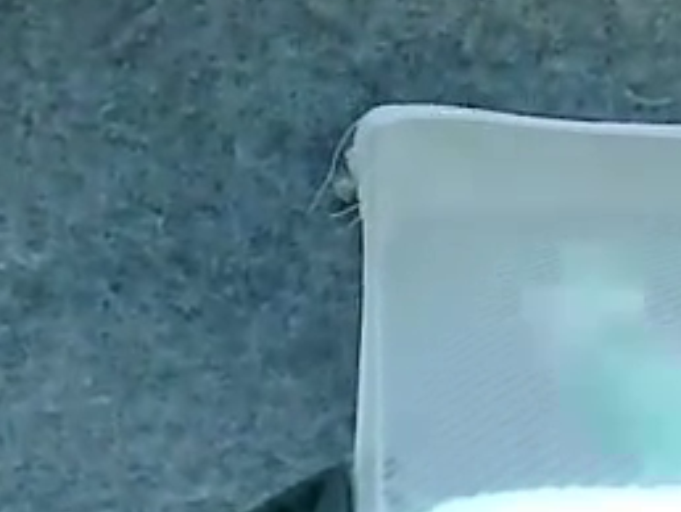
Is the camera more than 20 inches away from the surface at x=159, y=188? no
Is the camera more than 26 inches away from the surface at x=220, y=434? no
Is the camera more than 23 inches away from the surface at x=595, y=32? no
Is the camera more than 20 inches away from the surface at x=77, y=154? no
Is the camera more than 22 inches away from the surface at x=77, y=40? no
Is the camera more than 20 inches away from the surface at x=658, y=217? no
